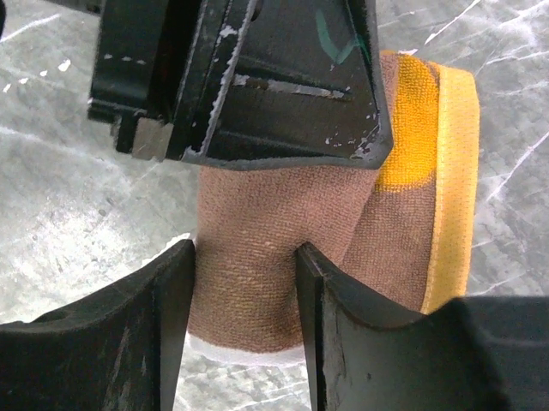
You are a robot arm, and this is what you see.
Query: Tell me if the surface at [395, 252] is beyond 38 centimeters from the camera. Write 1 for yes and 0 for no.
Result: 0
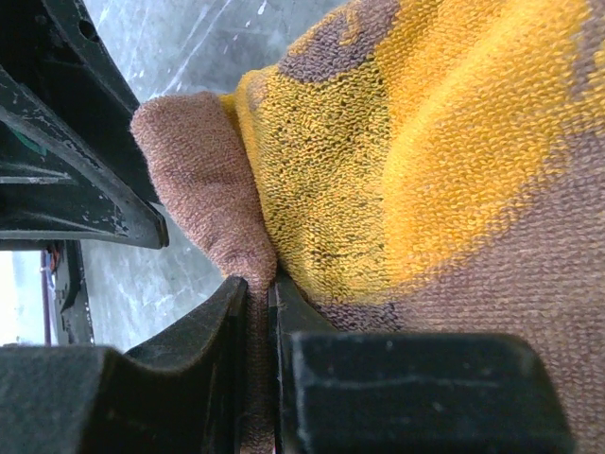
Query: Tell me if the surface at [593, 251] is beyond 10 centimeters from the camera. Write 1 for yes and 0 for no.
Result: 0
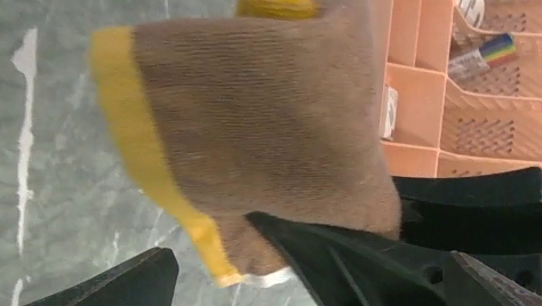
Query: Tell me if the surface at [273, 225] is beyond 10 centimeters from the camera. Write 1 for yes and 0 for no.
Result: 1
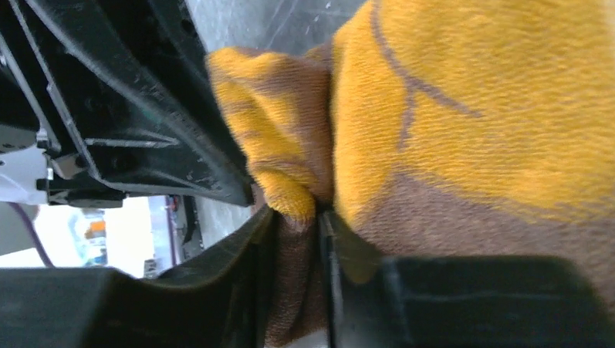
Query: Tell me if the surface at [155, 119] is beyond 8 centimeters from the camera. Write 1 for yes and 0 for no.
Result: 1
